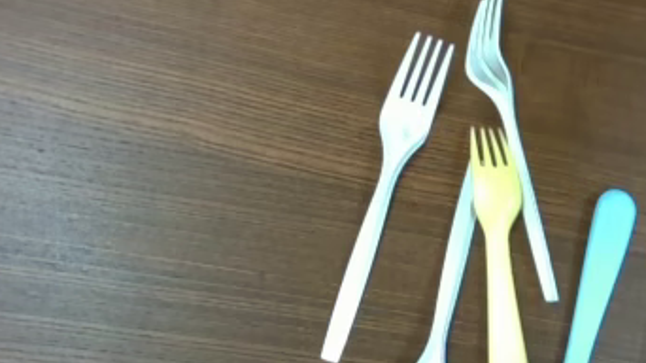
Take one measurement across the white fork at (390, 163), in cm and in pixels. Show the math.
True size ≈ 17.6 cm
Opposite edges: (325, 360), (432, 39)
Size in the image = √((432 − 325)² + (360 − 39)²) = 338 px
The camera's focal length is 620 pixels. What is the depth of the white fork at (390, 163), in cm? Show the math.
Distance from the camera = focal length × true size / size in the image = 620 × 17.6 / 338 = 32.3 cm
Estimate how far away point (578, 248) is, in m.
0.318
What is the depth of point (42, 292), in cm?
29.4
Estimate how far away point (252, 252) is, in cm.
30.4
